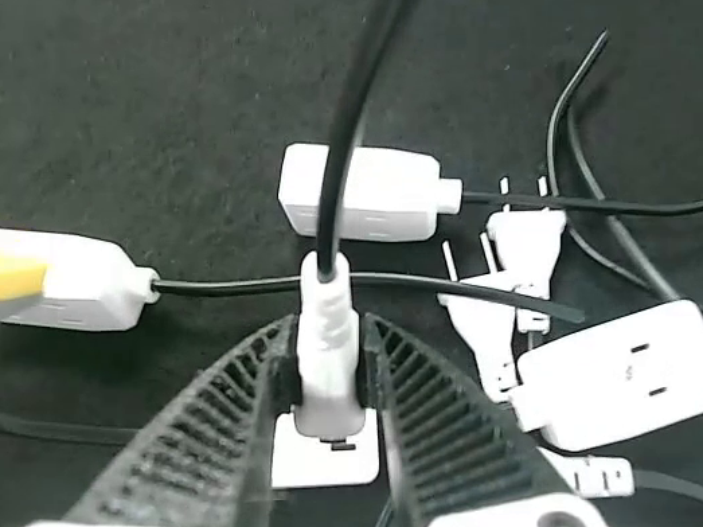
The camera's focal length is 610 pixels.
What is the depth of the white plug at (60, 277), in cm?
19.2
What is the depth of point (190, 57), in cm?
25.7
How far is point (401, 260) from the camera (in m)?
0.20
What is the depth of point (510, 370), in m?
0.17
